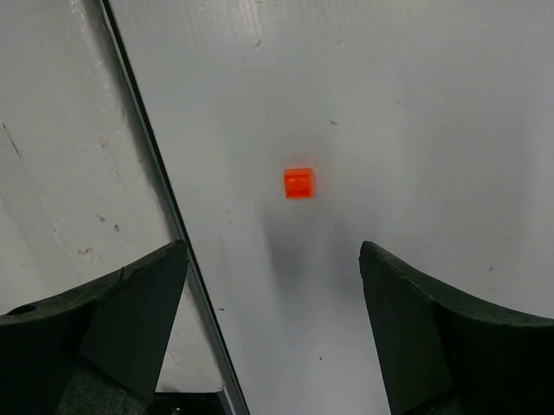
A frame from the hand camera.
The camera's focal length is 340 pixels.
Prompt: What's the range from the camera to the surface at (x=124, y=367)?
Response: 9.3 centimeters.

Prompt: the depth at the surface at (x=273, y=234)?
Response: 22.8 centimeters.

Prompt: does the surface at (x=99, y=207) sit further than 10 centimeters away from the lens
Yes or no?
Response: Yes.

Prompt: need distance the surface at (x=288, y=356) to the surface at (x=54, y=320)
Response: 23.2 centimeters.

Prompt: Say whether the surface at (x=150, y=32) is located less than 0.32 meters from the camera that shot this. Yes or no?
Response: Yes.

